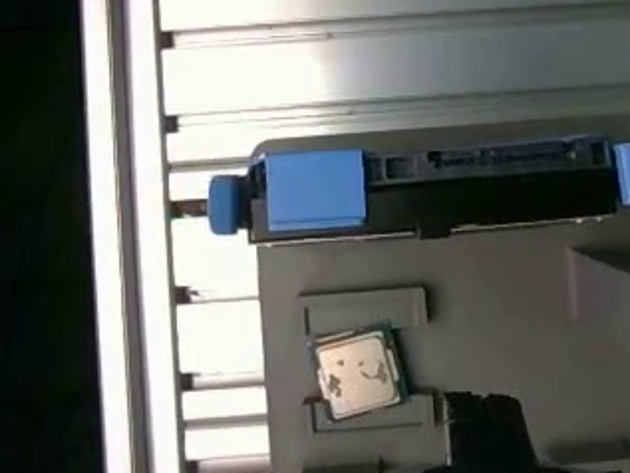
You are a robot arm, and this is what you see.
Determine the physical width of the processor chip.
34 millimetres
